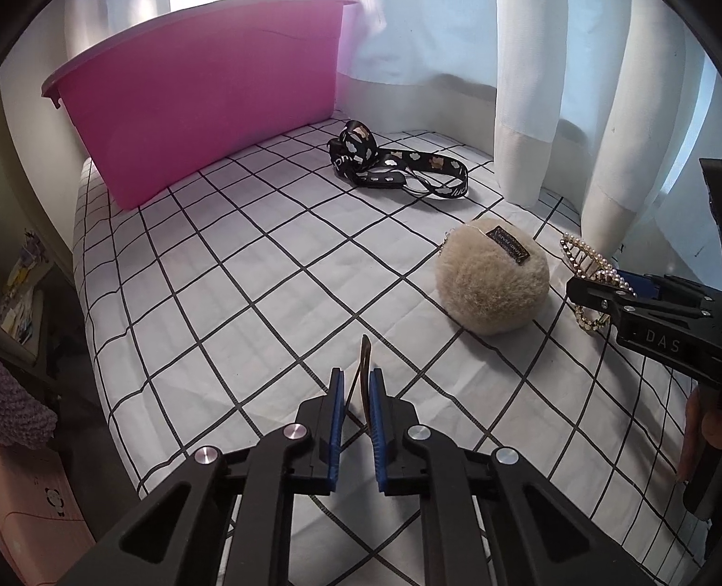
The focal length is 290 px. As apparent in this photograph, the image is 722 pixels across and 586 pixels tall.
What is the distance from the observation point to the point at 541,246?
202 mm

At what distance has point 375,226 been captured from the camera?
0.203 metres

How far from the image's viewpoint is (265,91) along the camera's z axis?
24.7 cm

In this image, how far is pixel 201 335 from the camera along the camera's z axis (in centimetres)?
14.7

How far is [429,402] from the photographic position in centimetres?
12.9

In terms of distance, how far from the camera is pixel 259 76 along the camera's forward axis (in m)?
0.227

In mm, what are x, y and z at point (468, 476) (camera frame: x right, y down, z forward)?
(29, 49, 62)

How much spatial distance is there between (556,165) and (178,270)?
378mm

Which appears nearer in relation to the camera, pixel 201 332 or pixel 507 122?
pixel 201 332

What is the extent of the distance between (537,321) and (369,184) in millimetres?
170

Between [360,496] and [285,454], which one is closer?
[285,454]

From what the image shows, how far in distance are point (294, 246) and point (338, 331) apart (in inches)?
2.84

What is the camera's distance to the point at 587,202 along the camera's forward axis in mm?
184

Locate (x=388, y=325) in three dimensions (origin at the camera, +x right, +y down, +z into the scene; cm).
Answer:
(1.5, 1.7, 15.5)

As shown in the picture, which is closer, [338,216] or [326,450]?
[326,450]

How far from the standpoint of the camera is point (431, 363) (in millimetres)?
141

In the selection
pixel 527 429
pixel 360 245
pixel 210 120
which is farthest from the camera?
pixel 210 120

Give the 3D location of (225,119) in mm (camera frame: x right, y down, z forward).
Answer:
(-143, -186, 240)

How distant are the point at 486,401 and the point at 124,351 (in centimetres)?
21.6

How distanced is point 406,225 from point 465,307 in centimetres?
9.1

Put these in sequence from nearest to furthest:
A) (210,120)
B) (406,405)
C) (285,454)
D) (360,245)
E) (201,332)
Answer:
(285,454) → (406,405) → (201,332) → (360,245) → (210,120)

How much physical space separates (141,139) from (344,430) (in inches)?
11.68

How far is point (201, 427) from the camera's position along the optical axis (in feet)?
0.377
